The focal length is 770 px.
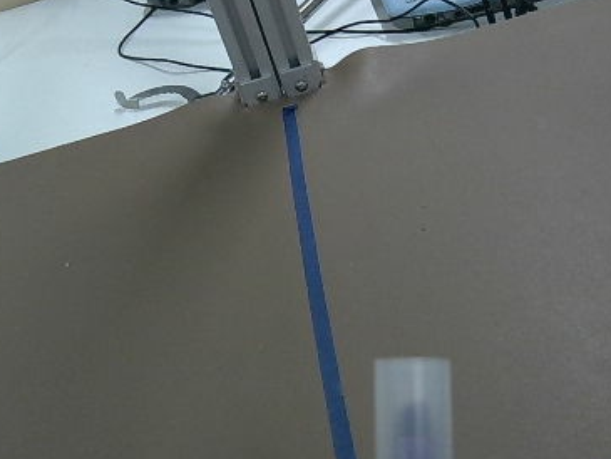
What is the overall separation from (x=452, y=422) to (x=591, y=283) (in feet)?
0.369

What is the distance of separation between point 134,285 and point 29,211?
14.6 cm

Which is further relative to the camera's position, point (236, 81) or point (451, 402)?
point (236, 81)

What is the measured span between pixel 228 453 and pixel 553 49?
15.14 inches

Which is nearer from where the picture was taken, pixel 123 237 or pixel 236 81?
pixel 123 237

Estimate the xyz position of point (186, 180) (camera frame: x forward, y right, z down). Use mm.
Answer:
(586, -89, -37)

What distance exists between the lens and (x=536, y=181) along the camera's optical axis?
1.591ft

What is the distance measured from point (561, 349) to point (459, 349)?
0.053 m

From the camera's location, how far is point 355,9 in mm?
911

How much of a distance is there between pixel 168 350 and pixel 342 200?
0.495ft

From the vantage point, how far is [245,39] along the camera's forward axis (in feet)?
1.918

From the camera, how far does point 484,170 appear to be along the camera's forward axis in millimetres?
505

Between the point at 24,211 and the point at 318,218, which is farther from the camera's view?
the point at 24,211

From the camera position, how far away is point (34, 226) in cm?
59.5

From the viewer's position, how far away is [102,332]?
0.495m

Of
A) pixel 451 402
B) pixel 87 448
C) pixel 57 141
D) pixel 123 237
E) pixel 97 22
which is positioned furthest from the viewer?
pixel 97 22

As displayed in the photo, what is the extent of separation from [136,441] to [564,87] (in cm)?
37.1

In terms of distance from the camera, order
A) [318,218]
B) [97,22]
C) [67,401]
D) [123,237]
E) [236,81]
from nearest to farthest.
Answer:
[67,401]
[318,218]
[123,237]
[236,81]
[97,22]

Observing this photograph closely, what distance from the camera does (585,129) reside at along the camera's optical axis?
507 mm

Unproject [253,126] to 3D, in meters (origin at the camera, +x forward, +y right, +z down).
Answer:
(0.610, -0.041, -0.081)

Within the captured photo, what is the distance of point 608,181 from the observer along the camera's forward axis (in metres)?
0.468

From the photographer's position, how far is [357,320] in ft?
1.460

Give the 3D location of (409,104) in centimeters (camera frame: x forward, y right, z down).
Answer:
(57.9, 7.9, -9.5)
